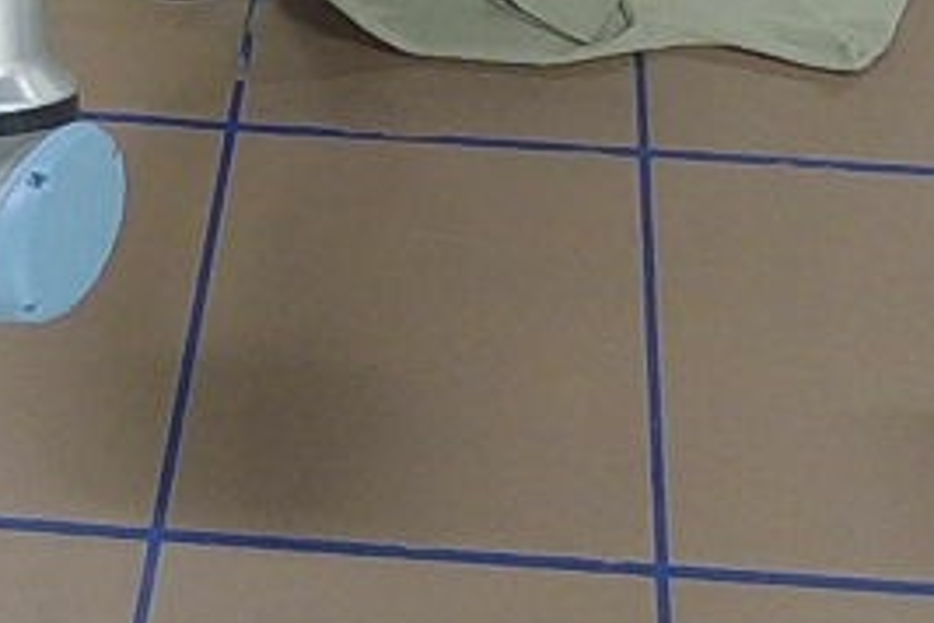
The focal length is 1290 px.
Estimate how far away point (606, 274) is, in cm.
116.0
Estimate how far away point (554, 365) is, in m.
1.109
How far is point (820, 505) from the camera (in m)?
1.038
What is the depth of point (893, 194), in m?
1.218
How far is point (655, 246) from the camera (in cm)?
118.0
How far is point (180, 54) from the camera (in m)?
1.311
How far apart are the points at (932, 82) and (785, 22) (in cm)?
15.5
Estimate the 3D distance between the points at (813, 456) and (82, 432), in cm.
60.4
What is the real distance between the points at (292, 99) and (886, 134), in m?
0.580
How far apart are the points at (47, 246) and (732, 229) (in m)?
0.694
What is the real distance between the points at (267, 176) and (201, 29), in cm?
20.0
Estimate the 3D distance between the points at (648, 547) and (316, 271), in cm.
36.9
